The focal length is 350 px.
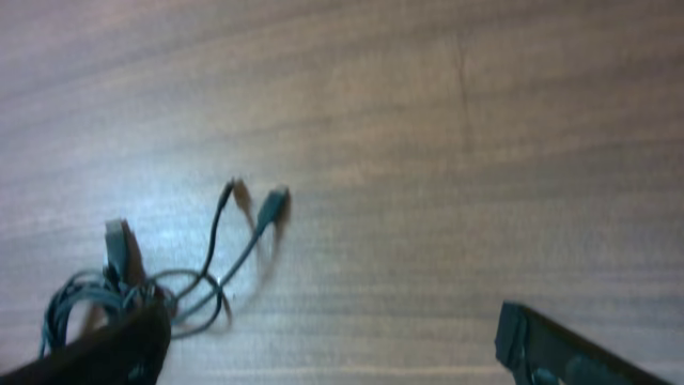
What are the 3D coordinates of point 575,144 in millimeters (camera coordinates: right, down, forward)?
(145, -29, 210)

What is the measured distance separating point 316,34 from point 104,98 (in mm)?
212

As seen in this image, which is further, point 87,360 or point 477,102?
point 477,102

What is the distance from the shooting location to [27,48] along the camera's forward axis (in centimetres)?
37.3

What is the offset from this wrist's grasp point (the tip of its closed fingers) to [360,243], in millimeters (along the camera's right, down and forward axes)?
(15, -1, 135)

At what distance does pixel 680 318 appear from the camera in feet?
0.586

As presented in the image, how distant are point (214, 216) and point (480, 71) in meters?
0.218

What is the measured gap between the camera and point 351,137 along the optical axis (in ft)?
0.818

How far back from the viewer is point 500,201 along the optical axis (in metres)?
0.214

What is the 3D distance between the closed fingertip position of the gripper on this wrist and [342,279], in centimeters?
13.5

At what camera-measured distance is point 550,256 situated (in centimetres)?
20.0

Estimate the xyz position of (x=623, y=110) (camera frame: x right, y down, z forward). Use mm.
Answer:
(173, -49, 208)

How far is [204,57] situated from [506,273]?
291 millimetres

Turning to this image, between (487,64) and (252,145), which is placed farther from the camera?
(252,145)

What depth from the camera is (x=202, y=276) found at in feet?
0.834

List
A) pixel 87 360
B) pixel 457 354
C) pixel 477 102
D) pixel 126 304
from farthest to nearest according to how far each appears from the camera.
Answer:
pixel 126 304, pixel 477 102, pixel 457 354, pixel 87 360

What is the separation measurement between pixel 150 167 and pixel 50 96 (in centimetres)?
16.0

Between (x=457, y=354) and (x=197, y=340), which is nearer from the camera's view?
(x=457, y=354)

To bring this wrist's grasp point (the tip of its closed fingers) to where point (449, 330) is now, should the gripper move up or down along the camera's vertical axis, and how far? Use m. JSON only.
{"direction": "down", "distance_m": 0.048}

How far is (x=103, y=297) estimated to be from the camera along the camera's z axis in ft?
0.845

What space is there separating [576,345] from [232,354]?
22.0cm

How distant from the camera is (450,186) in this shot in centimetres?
22.4

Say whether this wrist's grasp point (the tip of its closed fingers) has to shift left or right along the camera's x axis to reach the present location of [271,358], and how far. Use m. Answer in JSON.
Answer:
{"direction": "left", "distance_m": 0.044}

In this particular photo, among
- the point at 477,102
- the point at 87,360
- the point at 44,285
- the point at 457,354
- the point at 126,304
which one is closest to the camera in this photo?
the point at 87,360

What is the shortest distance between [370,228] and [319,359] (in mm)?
90

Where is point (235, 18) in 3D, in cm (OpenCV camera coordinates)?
(-9.1, -15.3, 30.5)

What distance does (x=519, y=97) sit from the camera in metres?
0.225
